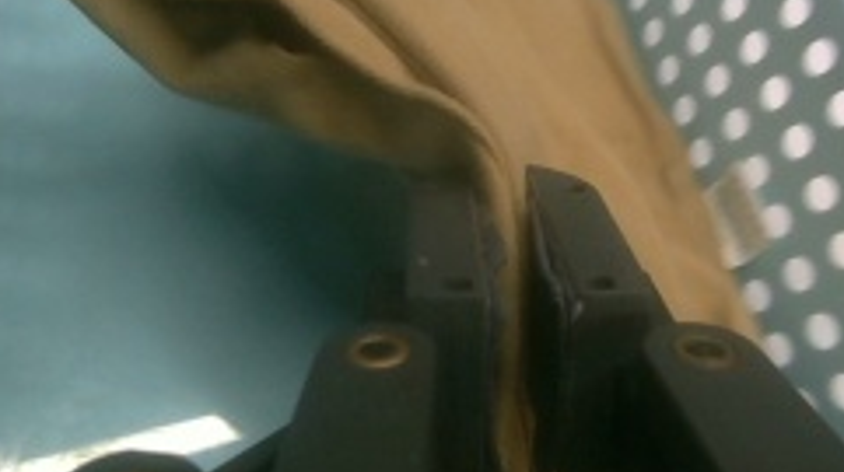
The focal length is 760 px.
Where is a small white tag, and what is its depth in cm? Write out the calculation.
Location: (730, 194)
Opposite edges: (725, 174), (751, 261)
Apparent size = sqrt((751 - 725)^2 + (261 - 174)^2) = 91 px
Real size ≈ 2.5 cm
Distance = focal length * real size / apparent size = 760 * 2.5 / 91 = 20.9 cm
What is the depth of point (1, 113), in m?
0.190
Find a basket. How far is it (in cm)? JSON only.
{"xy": [29, 263], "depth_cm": 17.5}
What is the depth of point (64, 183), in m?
0.187
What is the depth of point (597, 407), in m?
0.079
